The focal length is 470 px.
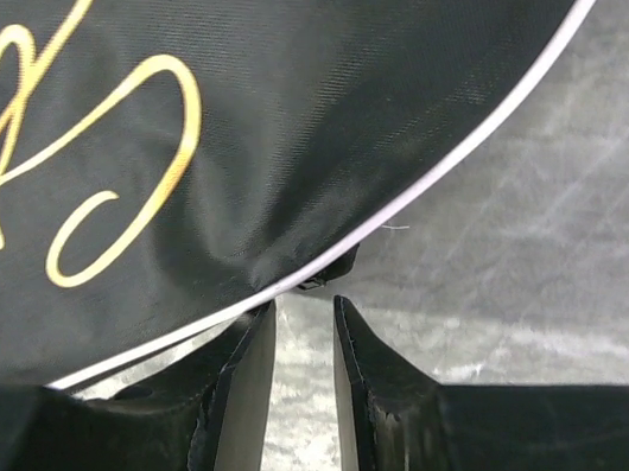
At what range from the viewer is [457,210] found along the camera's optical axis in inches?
5.38

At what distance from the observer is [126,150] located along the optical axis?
0.141 meters

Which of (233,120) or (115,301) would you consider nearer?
(233,120)

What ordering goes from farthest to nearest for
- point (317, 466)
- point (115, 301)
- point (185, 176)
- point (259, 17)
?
point (317, 466)
point (115, 301)
point (185, 176)
point (259, 17)

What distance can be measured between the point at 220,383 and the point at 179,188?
0.078m

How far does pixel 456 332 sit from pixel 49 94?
0.148m

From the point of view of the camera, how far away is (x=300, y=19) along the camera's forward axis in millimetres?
115

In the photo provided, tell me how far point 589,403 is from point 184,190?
127 mm

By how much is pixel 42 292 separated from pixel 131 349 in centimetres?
3.9

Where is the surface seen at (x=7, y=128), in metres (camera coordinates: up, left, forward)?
(0.033, 0.095, 0.145)

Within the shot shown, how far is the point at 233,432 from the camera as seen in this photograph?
8.6 cm

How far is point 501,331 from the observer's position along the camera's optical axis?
154mm

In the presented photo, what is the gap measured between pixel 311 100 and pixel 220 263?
0.192ft

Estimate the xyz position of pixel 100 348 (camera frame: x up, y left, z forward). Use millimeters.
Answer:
(-42, 80, 172)

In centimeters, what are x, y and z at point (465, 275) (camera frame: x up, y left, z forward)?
(-1.3, -4.8, 14.6)

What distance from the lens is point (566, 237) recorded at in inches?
5.32

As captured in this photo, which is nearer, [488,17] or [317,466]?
[488,17]

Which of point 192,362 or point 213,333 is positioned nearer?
point 192,362

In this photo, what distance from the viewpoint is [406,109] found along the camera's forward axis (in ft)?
0.388

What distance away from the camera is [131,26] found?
0.125 meters

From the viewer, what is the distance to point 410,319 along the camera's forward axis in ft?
0.515

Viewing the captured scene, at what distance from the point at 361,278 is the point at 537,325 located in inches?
2.35

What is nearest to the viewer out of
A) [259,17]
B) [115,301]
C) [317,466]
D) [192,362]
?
[192,362]
